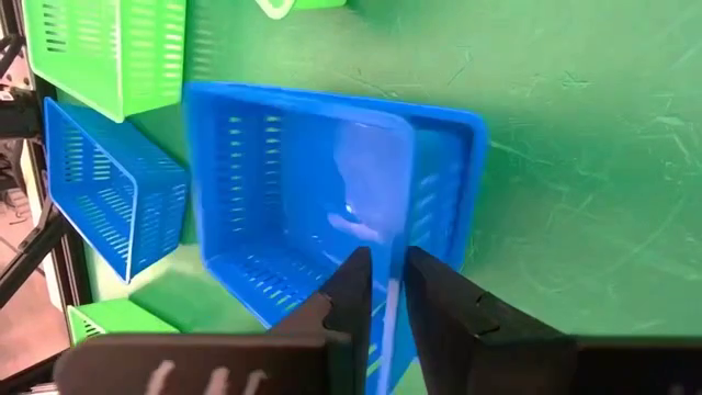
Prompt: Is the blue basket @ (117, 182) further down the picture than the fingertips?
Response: no

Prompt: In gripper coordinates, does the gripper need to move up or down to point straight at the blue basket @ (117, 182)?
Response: down

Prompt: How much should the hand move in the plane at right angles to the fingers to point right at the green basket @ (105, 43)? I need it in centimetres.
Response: left 24.8 and up 7.8

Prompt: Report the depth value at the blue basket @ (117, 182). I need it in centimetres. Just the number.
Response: 38.1

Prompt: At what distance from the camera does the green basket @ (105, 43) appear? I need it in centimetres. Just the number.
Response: 33.7

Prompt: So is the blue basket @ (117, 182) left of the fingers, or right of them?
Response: left

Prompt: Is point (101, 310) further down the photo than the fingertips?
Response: yes

